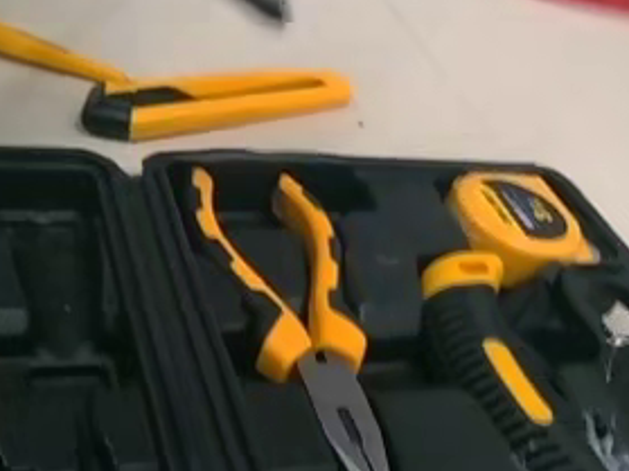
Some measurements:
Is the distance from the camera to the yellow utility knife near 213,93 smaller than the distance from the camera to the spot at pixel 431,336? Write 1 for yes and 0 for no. 0
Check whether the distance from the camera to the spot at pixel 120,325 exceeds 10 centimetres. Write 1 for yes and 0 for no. 1
